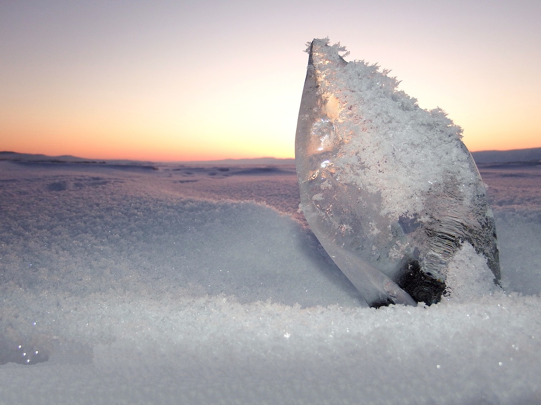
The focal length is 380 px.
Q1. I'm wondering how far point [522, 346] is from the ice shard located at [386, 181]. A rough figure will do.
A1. Approx. 135 mm.

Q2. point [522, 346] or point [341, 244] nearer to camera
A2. Point [522, 346].

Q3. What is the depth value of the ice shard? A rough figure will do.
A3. Approx. 294 mm.

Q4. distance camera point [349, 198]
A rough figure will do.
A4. Approx. 298 mm.

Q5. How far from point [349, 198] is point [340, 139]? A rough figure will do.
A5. Approx. 46 mm.

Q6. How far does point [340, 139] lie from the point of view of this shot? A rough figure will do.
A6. Approx. 298 mm.

